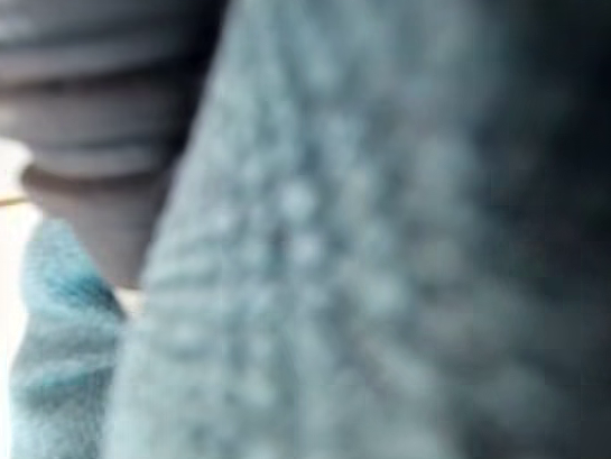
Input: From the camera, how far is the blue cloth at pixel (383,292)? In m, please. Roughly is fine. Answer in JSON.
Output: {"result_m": 0.04}
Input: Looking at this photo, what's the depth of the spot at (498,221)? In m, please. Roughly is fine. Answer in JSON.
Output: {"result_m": 0.03}
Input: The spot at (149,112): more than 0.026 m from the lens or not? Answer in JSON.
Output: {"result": true}
